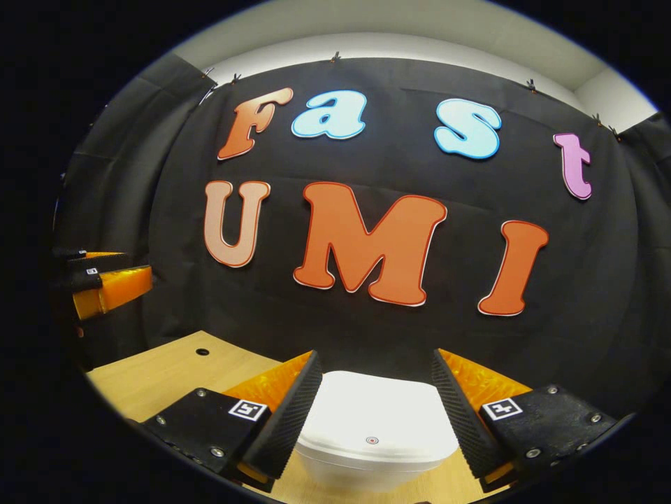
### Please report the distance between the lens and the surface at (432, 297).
It's roughly 51.3 cm from the lens.

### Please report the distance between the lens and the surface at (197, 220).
It's roughly 70.0 cm from the lens.

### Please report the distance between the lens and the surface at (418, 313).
It's roughly 52.9 cm from the lens.

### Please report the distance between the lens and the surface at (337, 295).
It's roughly 58.1 cm from the lens.

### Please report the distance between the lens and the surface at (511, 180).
It's roughly 40.6 cm from the lens.

